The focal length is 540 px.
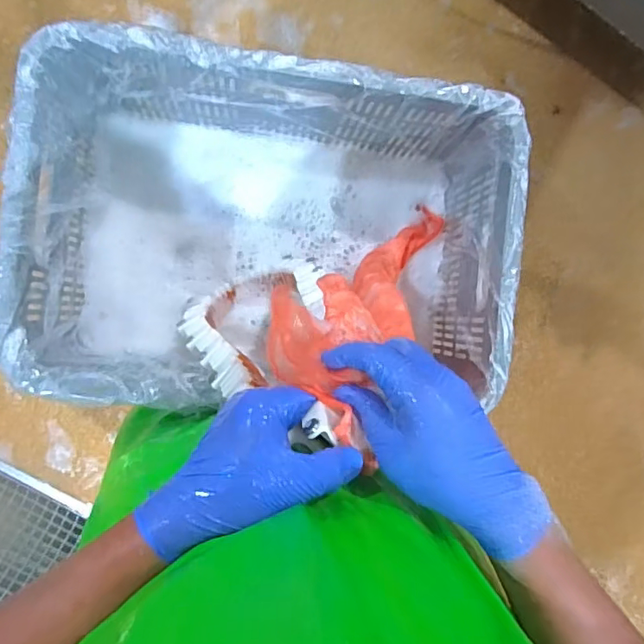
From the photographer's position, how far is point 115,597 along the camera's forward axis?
0.296 metres

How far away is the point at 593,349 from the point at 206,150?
1179mm

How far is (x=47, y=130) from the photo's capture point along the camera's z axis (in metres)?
0.555

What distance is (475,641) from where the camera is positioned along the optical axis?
0.245 metres

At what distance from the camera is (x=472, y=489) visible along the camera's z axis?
0.316 m

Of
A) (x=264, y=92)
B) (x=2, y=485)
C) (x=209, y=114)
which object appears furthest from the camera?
(x=2, y=485)

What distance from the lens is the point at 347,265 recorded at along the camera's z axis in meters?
0.770

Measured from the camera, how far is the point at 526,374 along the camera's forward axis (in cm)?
139.9

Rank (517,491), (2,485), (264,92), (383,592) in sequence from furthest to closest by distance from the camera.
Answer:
(2,485) > (264,92) > (517,491) > (383,592)

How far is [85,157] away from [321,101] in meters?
0.305

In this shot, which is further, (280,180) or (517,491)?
(280,180)

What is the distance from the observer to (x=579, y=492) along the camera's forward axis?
1480 mm

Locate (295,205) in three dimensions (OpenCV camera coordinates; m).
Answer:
(-0.038, -0.167, 0.764)

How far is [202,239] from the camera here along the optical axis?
0.751 m

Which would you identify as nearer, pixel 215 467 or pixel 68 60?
pixel 215 467

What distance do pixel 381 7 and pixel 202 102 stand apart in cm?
94.3

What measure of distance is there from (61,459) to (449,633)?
1.257m

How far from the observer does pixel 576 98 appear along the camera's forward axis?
1.411m

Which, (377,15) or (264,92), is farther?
(377,15)

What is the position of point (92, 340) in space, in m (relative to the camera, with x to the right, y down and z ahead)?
(-0.306, 0.024, 0.726)

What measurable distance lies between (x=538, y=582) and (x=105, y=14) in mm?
1461

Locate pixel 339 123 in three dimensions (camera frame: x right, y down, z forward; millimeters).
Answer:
(22, -247, 662)

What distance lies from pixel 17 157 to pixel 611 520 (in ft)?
5.435
